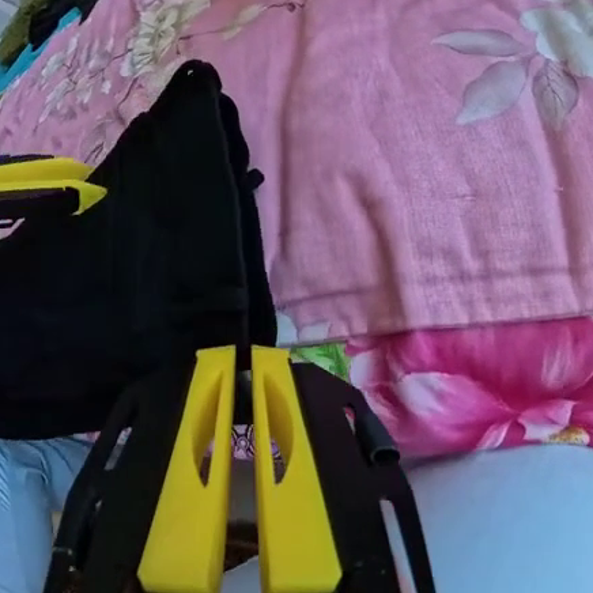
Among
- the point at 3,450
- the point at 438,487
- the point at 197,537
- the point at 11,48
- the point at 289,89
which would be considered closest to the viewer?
the point at 197,537

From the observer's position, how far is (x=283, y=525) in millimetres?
63

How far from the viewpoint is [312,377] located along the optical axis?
10.5cm

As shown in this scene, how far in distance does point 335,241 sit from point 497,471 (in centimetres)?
14.4

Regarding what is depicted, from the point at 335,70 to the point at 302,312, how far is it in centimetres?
16.2

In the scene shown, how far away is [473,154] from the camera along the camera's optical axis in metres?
0.183

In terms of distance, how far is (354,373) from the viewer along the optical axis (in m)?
0.204

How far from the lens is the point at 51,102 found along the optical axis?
52.3cm

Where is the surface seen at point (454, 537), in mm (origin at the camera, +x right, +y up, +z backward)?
(81, -111, -154)

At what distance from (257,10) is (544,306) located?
339 millimetres

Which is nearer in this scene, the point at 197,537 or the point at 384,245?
the point at 197,537

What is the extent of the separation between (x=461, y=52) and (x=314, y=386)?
22.3 centimetres

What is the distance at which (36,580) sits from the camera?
279mm

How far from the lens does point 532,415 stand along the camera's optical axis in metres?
0.172

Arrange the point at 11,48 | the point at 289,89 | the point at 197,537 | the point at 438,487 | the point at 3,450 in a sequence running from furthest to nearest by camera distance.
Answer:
the point at 11,48, the point at 3,450, the point at 289,89, the point at 438,487, the point at 197,537

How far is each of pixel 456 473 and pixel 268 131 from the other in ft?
0.772

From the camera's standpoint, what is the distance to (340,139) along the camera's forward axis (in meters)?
0.217

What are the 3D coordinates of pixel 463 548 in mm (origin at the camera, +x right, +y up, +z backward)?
(85, -115, -149)

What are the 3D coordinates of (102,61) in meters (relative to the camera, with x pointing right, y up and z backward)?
(-0.272, 0.366, -0.474)

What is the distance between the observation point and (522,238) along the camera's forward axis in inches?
6.63

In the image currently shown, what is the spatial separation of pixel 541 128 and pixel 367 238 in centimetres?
11.4

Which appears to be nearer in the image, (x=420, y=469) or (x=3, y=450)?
(x=420, y=469)

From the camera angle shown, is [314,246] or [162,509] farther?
[314,246]
